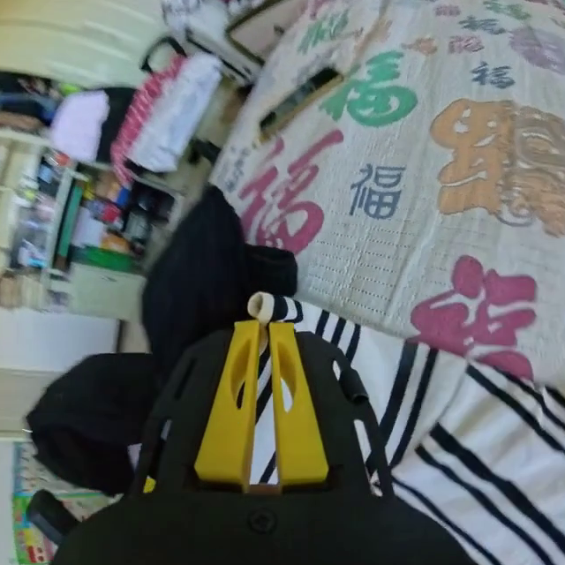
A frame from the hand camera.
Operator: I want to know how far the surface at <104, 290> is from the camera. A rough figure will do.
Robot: 151 centimeters
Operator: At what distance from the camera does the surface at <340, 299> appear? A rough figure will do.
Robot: 24 centimeters
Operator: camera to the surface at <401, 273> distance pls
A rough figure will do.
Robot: 20 centimeters
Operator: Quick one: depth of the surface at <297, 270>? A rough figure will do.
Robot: 27 centimeters
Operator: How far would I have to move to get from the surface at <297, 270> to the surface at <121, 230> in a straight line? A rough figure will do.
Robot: 192 centimeters
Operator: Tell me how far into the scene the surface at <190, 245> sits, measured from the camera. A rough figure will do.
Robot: 28 centimeters
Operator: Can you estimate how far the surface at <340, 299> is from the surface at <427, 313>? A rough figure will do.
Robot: 8 centimeters
